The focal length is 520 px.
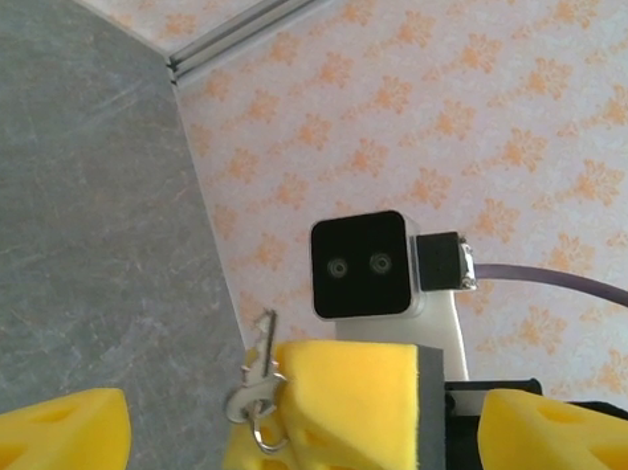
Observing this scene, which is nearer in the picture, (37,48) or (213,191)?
(37,48)

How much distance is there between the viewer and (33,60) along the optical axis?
500mm

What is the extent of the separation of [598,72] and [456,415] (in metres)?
0.598

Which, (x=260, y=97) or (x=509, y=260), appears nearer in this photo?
(x=509, y=260)

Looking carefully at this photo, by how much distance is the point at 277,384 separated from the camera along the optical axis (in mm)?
109

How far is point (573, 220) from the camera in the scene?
24.60 inches

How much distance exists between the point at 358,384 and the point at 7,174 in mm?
414

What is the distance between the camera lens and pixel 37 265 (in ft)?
1.377

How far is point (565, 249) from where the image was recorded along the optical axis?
24.65 inches

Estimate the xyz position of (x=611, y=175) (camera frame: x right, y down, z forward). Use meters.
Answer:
(0.347, -0.070, 0.614)

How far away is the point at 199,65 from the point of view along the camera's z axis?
821 mm

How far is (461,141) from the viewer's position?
67.9 centimetres

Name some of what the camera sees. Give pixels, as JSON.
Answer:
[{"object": "notched blade", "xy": [266, 331]}]

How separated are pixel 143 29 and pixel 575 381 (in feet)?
2.388

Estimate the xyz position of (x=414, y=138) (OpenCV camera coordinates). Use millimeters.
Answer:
(134, -130, 702)

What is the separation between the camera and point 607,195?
0.614m

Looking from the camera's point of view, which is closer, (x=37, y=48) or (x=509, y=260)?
(x=37, y=48)

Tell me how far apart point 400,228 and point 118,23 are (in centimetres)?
62.8
